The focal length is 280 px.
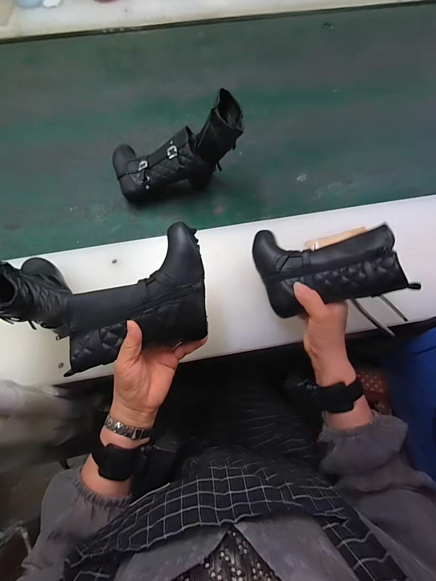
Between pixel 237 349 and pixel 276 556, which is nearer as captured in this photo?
pixel 276 556

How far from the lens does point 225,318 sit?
1.494ft

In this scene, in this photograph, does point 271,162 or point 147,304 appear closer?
point 147,304

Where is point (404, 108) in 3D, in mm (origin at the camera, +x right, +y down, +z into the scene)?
(565, -551, 855)

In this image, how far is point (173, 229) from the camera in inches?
14.05

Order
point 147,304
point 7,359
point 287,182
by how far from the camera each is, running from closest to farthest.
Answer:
point 147,304 → point 7,359 → point 287,182

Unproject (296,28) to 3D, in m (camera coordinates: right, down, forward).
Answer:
(0.261, -0.865, 0.933)

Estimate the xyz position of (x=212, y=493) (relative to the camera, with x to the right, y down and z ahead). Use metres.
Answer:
(-0.005, 0.186, 0.258)

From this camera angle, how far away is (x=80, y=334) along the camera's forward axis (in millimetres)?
354

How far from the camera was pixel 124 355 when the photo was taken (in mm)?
337

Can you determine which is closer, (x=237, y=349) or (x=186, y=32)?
(x=237, y=349)

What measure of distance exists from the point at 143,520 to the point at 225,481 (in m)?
0.079

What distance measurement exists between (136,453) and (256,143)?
713 millimetres

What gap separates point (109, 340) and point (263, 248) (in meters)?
0.262

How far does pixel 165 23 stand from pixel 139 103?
16.72 inches

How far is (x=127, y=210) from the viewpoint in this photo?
0.628 m

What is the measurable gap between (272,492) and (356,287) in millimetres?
258

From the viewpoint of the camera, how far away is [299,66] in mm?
871

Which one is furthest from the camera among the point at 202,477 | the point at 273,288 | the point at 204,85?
the point at 204,85

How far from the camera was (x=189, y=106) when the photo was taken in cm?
76.9

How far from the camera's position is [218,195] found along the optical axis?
24.82 inches

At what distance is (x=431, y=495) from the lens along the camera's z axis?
12.46 inches

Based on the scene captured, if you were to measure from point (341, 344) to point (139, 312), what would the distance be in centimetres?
27.3
